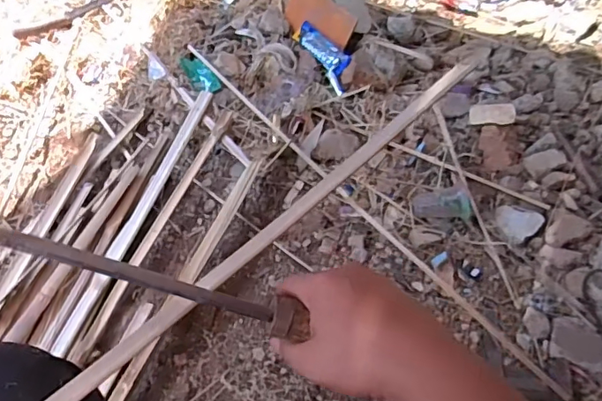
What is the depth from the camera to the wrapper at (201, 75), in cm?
113.2
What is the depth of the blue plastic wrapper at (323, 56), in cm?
110.0
